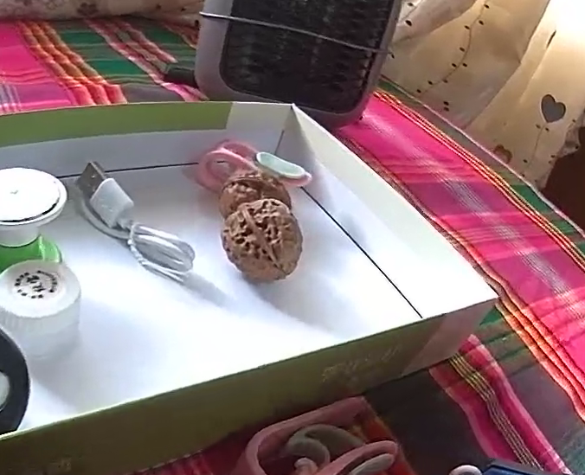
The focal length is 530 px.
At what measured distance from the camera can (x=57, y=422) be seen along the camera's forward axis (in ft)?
0.309

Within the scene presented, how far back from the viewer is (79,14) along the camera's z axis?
1.450 ft

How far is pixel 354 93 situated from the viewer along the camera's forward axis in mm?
342

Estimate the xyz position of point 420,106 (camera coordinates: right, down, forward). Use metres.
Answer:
(0.130, -0.136, 0.523)

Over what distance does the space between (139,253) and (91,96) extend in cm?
16.0

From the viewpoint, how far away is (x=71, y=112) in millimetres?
207

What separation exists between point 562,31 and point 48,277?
904mm

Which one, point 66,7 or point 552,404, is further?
point 66,7

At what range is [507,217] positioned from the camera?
367 mm

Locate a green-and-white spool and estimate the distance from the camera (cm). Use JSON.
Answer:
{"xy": [16, 214], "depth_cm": 14.7}

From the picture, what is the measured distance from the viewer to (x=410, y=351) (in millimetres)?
177

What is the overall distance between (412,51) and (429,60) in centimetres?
2.9

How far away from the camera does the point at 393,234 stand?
0.233 m

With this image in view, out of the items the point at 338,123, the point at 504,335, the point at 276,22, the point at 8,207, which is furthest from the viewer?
the point at 338,123

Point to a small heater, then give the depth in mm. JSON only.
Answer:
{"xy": [297, 23], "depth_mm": 310}

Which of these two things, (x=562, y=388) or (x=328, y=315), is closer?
(x=328, y=315)

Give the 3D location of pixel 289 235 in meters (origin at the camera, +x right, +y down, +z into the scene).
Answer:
(-0.001, -0.001, 0.195)

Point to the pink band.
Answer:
[297, 465]

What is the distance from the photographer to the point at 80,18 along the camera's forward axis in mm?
455

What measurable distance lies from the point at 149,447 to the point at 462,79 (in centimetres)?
77.1
